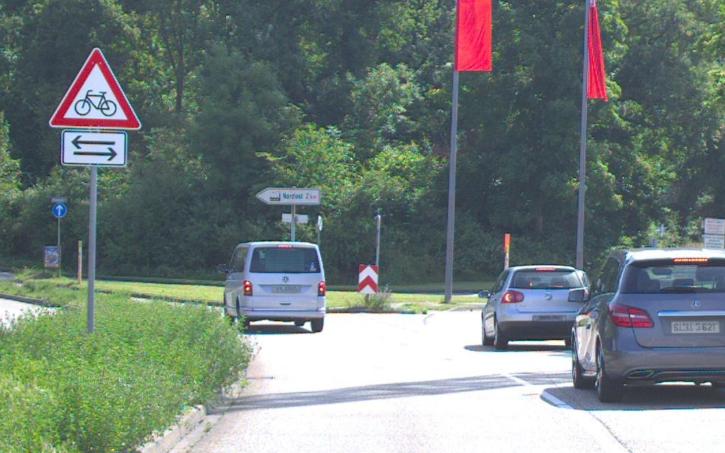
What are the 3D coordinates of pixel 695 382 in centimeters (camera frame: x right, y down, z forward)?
(311, 145, 2182)

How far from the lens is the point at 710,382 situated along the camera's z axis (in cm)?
2181

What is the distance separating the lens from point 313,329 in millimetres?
49948

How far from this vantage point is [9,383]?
19.4m

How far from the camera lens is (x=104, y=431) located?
13.9 m

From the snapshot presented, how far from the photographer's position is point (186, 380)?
19.7 metres

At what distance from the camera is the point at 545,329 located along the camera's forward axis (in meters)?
39.7

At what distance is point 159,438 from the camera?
15020 mm

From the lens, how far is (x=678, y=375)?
21886 mm

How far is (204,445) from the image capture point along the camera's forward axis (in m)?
19.1
